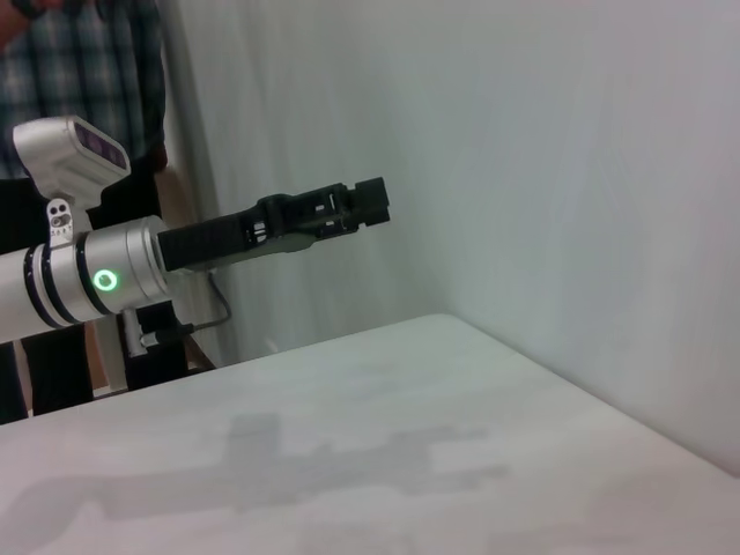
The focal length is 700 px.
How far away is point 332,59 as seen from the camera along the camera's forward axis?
953 mm

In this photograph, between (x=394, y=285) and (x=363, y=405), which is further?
(x=394, y=285)

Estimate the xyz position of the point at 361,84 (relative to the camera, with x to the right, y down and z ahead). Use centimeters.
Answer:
(-2.1, -24.9, 89.8)

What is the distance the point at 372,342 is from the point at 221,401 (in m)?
0.186

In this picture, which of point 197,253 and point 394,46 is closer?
point 197,253

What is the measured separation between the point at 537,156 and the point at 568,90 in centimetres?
7.1

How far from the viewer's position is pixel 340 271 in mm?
1111

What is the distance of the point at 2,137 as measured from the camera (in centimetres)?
124.6

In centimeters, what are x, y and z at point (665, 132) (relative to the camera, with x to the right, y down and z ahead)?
(20.5, -10.5, 50.3)

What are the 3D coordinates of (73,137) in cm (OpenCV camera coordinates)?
(-17.9, -8.4, 41.5)

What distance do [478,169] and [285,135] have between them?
0.551 metres

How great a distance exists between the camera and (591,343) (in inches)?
24.71

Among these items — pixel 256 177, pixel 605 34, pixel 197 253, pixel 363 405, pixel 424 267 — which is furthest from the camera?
pixel 256 177

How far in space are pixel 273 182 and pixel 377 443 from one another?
785 mm

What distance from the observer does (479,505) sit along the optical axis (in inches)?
20.07

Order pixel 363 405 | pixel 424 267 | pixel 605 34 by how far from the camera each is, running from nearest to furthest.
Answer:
pixel 605 34 → pixel 363 405 → pixel 424 267

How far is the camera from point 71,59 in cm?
127.1

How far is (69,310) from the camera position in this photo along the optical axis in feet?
1.396

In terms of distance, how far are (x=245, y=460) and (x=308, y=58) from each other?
636 mm

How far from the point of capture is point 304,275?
1.271 metres

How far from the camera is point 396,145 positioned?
2.811 ft

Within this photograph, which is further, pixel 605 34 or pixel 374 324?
pixel 374 324

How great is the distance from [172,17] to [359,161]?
94.9 centimetres
